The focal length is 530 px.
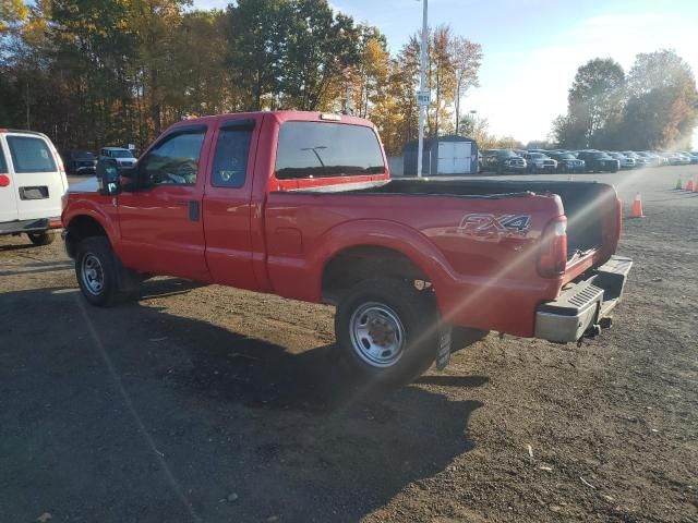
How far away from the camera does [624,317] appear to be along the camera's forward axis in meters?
5.66

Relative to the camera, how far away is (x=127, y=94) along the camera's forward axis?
40500 mm

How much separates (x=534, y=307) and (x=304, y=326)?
274 cm

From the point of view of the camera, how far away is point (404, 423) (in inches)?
140

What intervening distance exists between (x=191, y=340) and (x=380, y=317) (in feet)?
6.85

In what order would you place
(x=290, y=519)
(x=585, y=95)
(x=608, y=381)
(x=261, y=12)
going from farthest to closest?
1. (x=585, y=95)
2. (x=261, y=12)
3. (x=608, y=381)
4. (x=290, y=519)

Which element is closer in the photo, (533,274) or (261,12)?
(533,274)

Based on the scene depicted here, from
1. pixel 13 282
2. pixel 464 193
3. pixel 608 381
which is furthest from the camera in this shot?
pixel 13 282

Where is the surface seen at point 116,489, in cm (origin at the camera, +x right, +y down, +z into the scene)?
(-126, 124, 287)

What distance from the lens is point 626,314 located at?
577 cm

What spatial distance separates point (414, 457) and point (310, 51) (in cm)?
3826

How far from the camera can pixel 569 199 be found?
4840 mm

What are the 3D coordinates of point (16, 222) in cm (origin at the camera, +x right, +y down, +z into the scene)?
(-549, -64, 877)

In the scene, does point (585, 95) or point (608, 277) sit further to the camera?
point (585, 95)

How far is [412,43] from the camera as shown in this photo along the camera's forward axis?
45.3m

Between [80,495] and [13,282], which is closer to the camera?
[80,495]

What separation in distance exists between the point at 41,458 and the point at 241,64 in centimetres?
3679

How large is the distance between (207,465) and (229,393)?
94cm

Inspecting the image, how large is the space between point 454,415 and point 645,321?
301 centimetres

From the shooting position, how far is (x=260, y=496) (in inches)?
111

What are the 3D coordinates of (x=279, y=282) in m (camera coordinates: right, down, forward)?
(-0.59, 0.18, 4.53)

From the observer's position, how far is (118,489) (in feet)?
9.42

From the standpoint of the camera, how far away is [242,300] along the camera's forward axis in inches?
255
